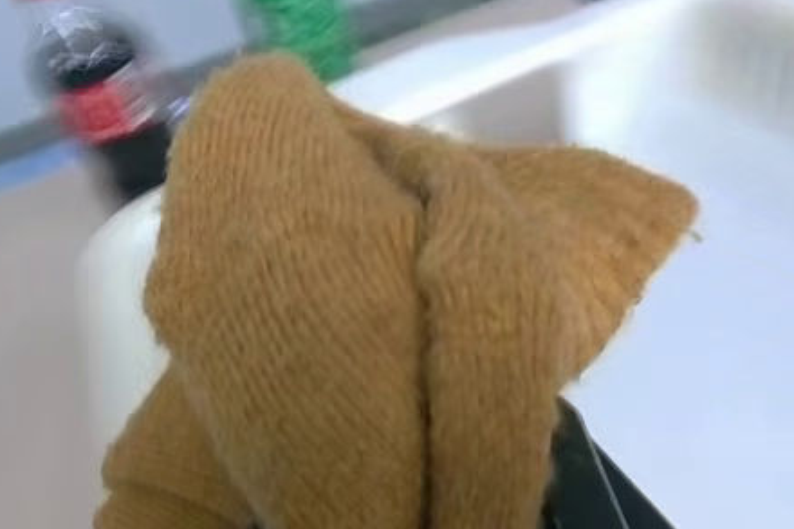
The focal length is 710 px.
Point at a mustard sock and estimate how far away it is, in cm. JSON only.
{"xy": [379, 345], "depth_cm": 6.1}
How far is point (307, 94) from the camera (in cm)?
8.1
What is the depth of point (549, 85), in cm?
27.6
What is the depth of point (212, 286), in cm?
6.4
